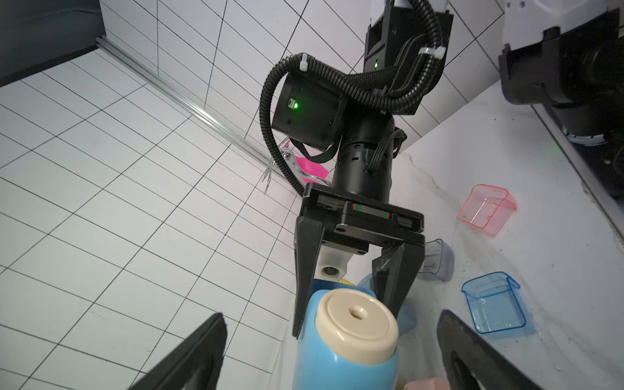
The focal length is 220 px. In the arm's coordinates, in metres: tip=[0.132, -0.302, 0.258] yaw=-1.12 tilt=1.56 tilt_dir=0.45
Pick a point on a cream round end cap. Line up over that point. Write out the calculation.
Cream round end cap: at (356, 324)
Spot straight below the gripper: (346, 332)
Gap right in the image ≈ 0.000 m
Gap up in the image ≈ 0.005 m
Image right, in the arm's axes = (cos(yaw), sin(yaw)) = (cos(-1.12), sin(-1.12)) = (0.436, -0.900)
Image up, in the arm's axes = (-sin(yaw), cos(yaw)) = (0.900, 0.436)
Move = gap right · image right + gap up · image up = 0.000 · (0.436, -0.900) + 0.005 · (0.900, 0.436) = (0.005, 0.002) m
Target = tip + move = (0.132, -0.302) + (0.005, 0.002) = (0.137, -0.300) m
Length of the move = √(0.005² + 0.002²) = 0.005 m
Already lined up (within 0.02 m)? 0.005 < 0.02, so yes
